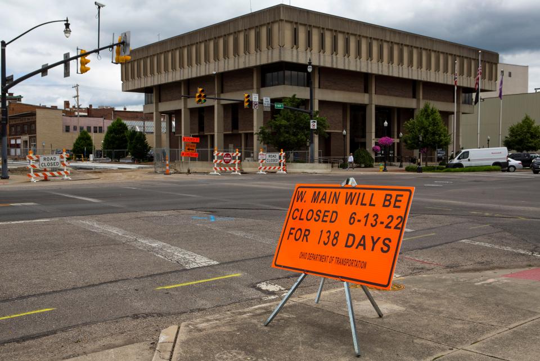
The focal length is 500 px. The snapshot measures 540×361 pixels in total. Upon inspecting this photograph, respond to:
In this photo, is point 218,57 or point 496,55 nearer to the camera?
point 218,57

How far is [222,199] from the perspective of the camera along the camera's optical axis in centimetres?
1705

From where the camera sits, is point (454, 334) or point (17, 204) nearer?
point (454, 334)

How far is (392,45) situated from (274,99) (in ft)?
60.6

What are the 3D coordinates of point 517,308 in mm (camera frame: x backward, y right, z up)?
(-5242, 2574, -1335)

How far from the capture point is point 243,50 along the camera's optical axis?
2354 inches

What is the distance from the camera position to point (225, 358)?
3.99 metres

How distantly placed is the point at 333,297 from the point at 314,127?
1496 inches

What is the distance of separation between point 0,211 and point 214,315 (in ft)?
34.3

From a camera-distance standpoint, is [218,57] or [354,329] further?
[218,57]

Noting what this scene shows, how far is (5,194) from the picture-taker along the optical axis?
62.1 feet

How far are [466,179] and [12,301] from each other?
29.0 m

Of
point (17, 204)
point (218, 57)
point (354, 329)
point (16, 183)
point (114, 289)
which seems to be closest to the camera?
point (354, 329)

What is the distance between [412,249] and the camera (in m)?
9.05

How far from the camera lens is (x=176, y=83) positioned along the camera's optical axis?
238ft

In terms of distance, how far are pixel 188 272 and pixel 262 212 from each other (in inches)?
263

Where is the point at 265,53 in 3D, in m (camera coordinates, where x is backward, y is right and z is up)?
(-56.59, -0.47, 14.23)

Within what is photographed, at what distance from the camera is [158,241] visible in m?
9.34

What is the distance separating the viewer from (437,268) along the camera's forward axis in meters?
7.70

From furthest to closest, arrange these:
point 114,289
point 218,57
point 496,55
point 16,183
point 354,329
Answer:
point 496,55, point 218,57, point 16,183, point 114,289, point 354,329

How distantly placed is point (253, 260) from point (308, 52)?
5175 cm

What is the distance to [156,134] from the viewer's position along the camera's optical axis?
79.4 metres

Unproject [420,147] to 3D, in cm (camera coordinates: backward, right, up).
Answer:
(-5159, 1542, 340)
